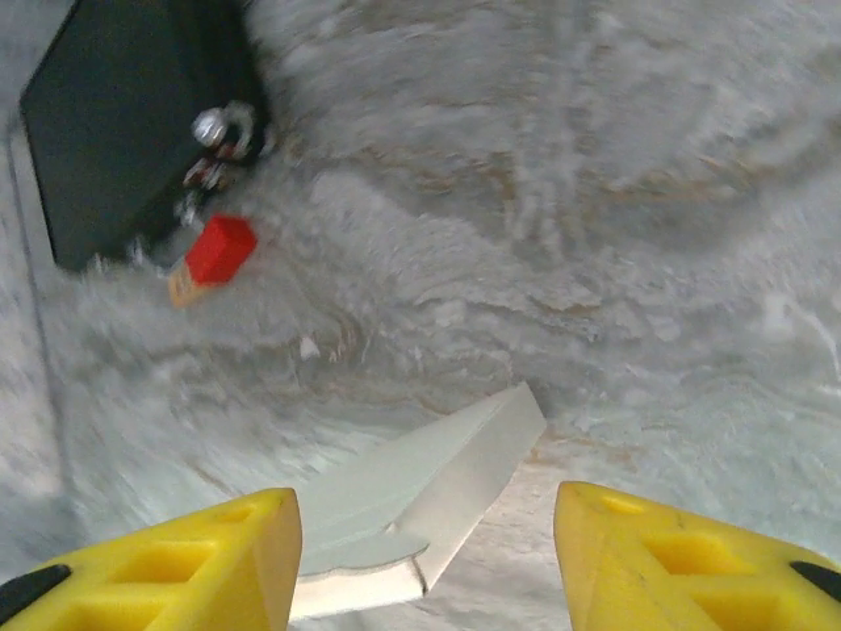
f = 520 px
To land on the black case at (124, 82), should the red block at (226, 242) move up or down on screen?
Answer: Up
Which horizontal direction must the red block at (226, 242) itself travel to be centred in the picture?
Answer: Right
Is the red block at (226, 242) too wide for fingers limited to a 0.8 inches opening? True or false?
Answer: True
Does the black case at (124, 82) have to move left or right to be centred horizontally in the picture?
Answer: Right
